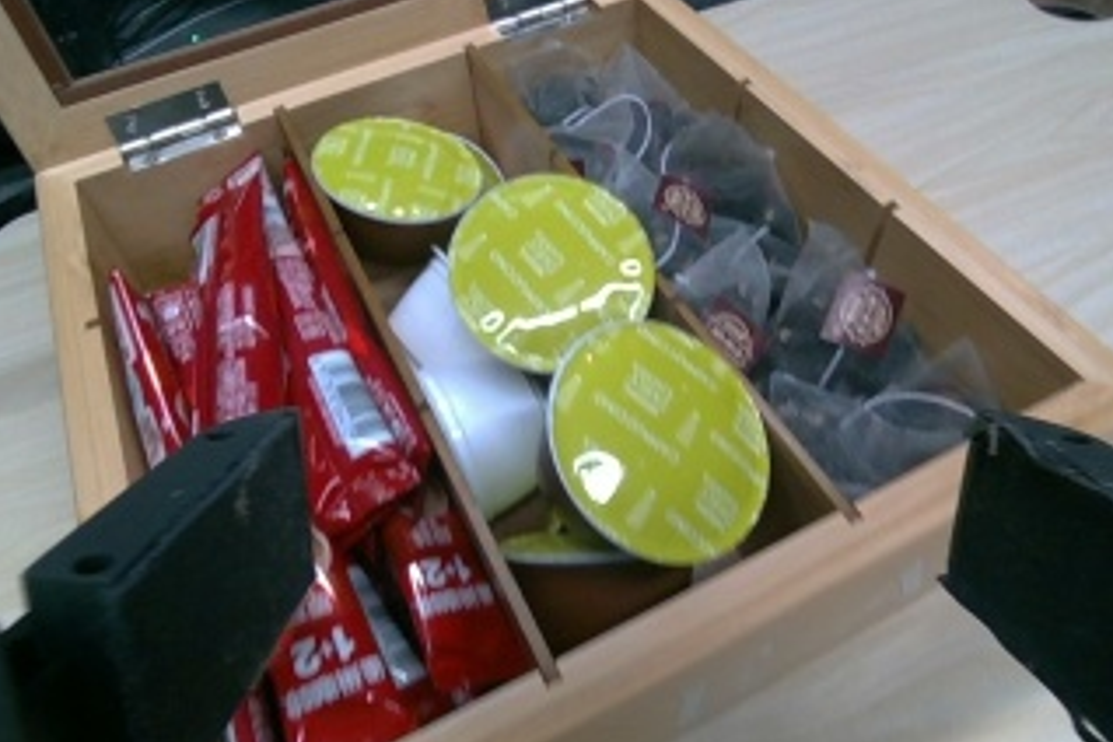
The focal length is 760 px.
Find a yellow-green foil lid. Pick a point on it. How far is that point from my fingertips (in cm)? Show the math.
Where the fingertips would meet: pixel (632, 457), depth: about 11.4 cm
Yellow-green foil lid: pixel (656, 435), depth: about 16.0 cm
Forward = object depth - fingertip depth = 16.0 - 11.4 = 4.6 cm
Right of the fingertips: about 0.9 cm
Down from the fingertips: about -0.1 cm
Distance = sqrt(forward^2 + right^2 + down^2) = sqrt(4.6^2 + 0.9^2 + (-0.1)^2) = 4.7 cm
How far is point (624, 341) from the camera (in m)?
0.166
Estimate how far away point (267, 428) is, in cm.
8.6
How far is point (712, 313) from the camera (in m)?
0.213
